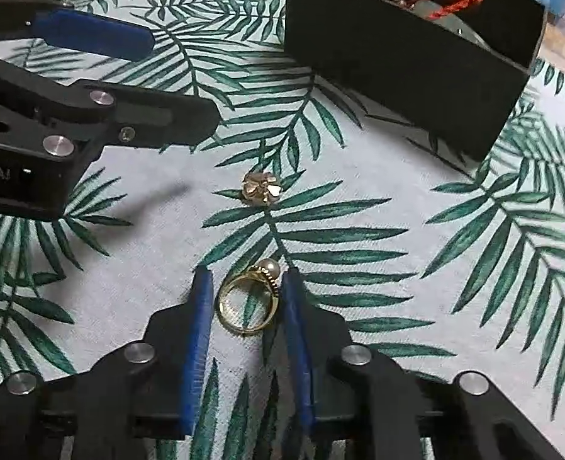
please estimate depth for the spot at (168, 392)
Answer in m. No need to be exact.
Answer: Roughly 0.07m.
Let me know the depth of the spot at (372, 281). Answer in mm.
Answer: I'd estimate 138mm.
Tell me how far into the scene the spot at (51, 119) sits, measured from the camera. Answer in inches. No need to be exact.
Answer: That's 3in.
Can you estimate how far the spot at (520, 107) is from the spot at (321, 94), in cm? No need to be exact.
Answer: Roughly 13cm.
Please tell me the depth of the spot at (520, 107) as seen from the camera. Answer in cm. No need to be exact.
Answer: Its depth is about 20cm.
